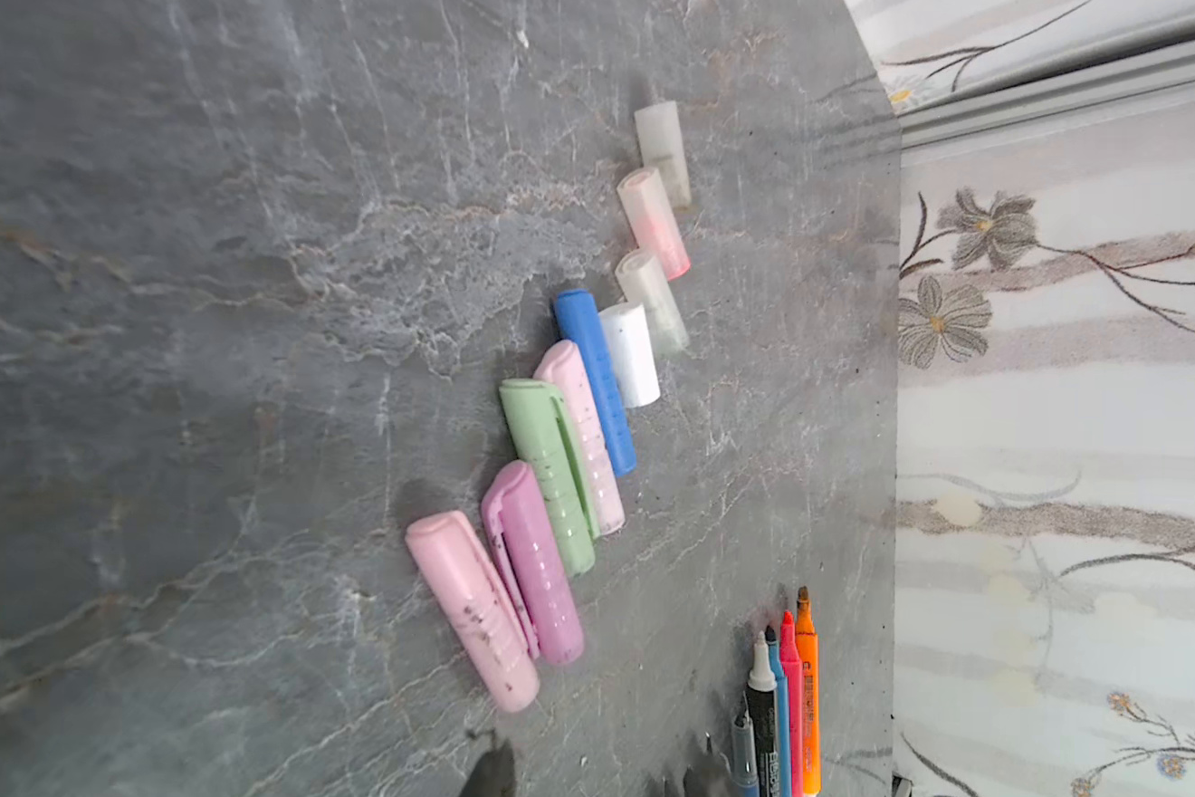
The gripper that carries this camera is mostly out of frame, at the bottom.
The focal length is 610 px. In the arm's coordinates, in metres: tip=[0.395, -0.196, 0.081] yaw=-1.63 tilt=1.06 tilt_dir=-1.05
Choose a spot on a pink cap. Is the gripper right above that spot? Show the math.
Pink cap: at (471, 621)
Spot straight below the gripper: (351, 688)
Offset right in the image ≈ 0.025 m
Offset up in the image ≈ 0.010 m
Image right, in the arm's axes = (cos(yaw), sin(yaw)) = (cos(-1.63), sin(-1.63)) = (-0.059, -0.998)
Image up, in the arm's axes = (-sin(yaw), cos(yaw)) = (0.998, -0.059)
Move = offset right × image right + offset up × image up = 0.025 × (-0.059, -0.998) + 0.010 × (0.998, -0.059) = (0.009, -0.026) m
Target = tip + move = (0.395, -0.196) + (0.009, -0.026) = (0.404, -0.222) m
Distance to move = √(0.009² + (-0.026)²) = 0.028 m
Lined up (within 0.02 m)? 0.028 ≥ 0.02, so no
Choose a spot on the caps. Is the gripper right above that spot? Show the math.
Caps: at (551, 480)
Spot straight below the gripper: (351, 688)
Offset right in the image ≈ 0.054 m
Offset up in the image ≈ 0.040 m
Image right, in the arm's axes = (cos(yaw), sin(yaw)) = (cos(-1.63), sin(-1.63)) = (-0.059, -0.998)
Image up, in the arm's axes = (-sin(yaw), cos(yaw)) = (0.998, -0.059)
Move = offset right × image right + offset up × image up = 0.054 × (-0.059, -0.998) + 0.040 × (0.998, -0.059) = (0.037, -0.056) m
Target = tip + move = (0.395, -0.196) + (0.037, -0.056) = (0.432, -0.252) m
Distance to move = √(0.037² + (-0.056)²) = 0.067 m
Lined up (within 0.02 m)? 0.067 ≥ 0.02, so no
